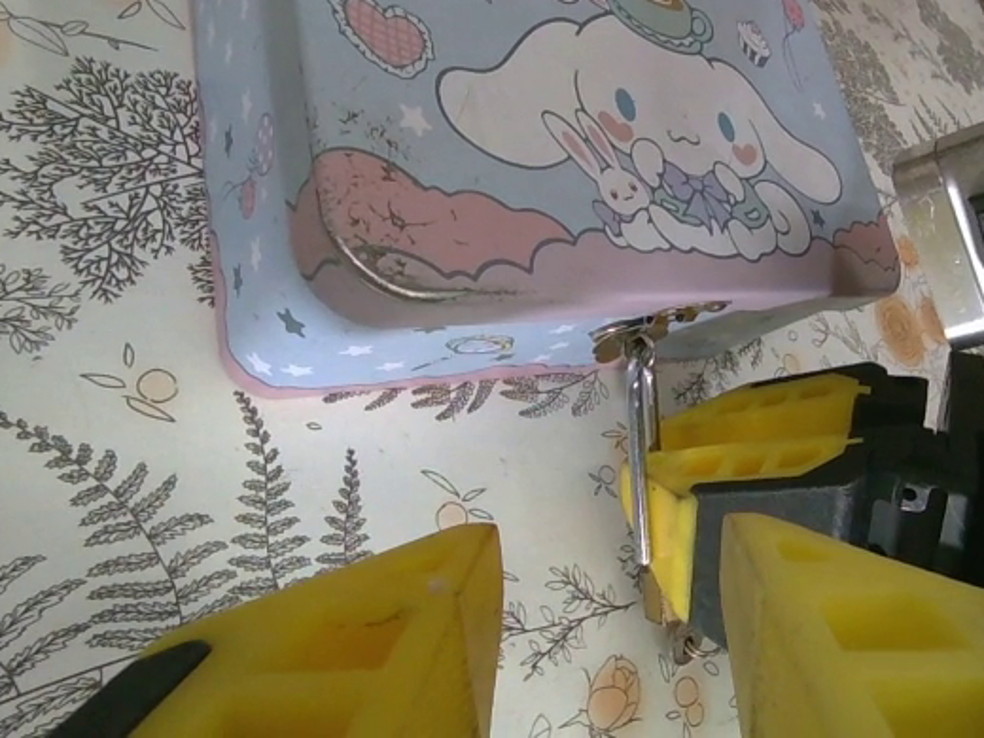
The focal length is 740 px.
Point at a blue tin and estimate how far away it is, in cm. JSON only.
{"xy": [536, 76], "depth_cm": 15.0}
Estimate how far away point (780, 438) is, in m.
0.192
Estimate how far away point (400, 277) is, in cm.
11.9
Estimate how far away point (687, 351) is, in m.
0.233
